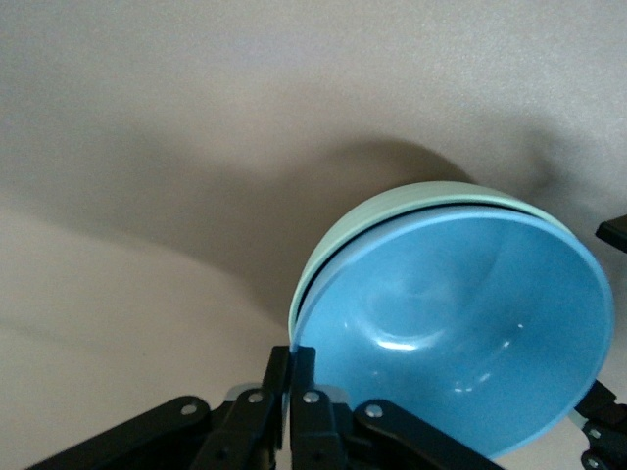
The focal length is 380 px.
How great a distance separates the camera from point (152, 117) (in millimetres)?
178

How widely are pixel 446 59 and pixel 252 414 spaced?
0.160m

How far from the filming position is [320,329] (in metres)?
0.182

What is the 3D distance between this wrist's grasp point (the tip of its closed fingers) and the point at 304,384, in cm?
3.7

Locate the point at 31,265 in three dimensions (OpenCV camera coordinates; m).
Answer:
(-0.168, 0.016, 0.221)

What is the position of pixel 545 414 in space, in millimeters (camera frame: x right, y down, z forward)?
(102, 78, 168)

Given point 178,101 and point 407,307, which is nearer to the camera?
point 178,101

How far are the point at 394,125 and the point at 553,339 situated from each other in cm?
12.1

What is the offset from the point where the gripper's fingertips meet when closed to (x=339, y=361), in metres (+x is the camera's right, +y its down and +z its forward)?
(0.022, 0.000, 0.028)

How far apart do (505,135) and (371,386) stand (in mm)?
142

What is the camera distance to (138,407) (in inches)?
11.19

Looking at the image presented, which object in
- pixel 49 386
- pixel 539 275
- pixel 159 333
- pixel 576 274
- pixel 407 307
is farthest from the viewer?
pixel 49 386

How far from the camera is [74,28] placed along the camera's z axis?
161 mm

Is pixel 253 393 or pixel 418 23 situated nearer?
pixel 253 393

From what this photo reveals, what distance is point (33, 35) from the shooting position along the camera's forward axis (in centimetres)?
16.2

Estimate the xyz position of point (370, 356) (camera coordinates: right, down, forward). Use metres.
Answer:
(0.029, 0.063, 0.204)

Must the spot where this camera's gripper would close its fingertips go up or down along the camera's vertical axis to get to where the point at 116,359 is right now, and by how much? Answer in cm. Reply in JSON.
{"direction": "down", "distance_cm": 2.1}

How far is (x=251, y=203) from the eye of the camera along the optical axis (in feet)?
0.656

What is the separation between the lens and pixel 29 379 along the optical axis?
27.0 centimetres

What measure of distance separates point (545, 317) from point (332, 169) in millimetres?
121

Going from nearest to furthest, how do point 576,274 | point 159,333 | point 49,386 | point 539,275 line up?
point 576,274, point 539,275, point 159,333, point 49,386

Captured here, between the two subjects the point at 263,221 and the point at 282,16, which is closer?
the point at 282,16

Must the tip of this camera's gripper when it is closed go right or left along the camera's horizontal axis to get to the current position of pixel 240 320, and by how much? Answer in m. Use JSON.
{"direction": "left", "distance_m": 0.038}

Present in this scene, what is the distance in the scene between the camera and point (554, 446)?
289mm

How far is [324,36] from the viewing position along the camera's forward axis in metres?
0.161

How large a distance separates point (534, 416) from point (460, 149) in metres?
0.128

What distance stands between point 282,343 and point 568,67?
0.213 m
